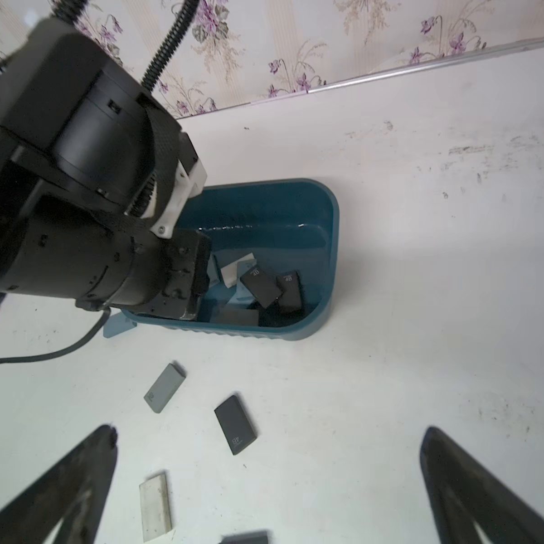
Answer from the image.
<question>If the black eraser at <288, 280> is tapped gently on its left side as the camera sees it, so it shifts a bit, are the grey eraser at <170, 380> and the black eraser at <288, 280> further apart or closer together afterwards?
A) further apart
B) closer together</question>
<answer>A) further apart</answer>
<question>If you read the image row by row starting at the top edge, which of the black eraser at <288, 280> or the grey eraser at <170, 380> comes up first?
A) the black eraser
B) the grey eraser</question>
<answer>A) the black eraser</answer>
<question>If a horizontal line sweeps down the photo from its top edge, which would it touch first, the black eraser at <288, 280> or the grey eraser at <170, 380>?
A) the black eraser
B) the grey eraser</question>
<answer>A) the black eraser</answer>
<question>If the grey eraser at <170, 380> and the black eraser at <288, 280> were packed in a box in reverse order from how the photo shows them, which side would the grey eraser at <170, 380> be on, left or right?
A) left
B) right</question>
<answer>B) right</answer>
